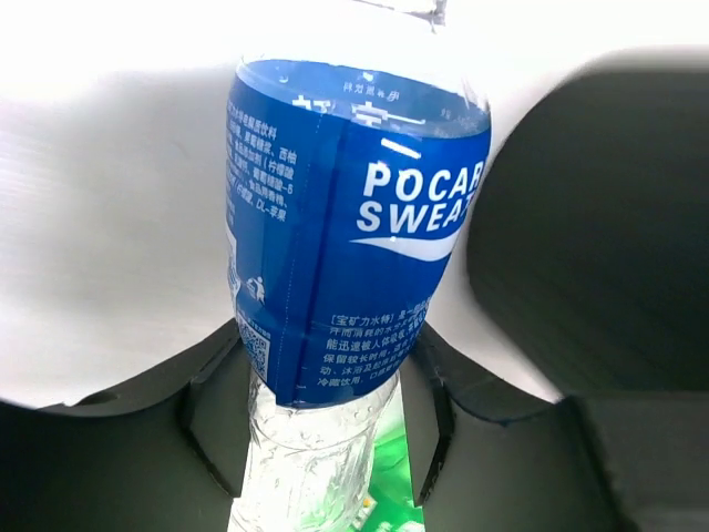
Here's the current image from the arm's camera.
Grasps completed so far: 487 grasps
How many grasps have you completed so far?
487 grasps
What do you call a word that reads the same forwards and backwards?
A palindrome
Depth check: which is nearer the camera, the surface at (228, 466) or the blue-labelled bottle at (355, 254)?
blue-labelled bottle at (355, 254)
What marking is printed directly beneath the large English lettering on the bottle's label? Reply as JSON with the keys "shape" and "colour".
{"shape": "wave", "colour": "white"}
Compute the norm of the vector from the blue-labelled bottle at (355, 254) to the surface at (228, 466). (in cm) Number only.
6.1
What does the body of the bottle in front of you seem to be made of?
Clear plastic
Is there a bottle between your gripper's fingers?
Yes, there is
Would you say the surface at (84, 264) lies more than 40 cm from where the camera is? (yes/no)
No
